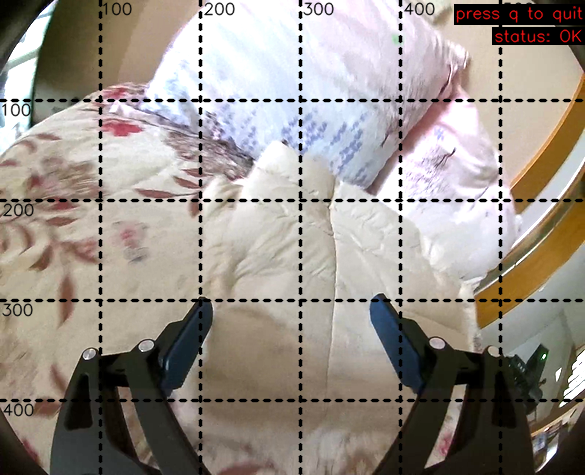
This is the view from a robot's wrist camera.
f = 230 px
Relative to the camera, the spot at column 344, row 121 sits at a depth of eleven inches.
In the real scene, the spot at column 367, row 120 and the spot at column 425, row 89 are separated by five inches, point to point.
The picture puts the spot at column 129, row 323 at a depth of five inches.
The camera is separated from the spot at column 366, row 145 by twelve inches.
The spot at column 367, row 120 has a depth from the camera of eleven inches.
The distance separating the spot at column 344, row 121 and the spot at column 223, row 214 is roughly eight inches.
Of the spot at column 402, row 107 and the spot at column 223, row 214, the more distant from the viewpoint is the spot at column 402, row 107.
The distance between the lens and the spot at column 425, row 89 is ten inches.
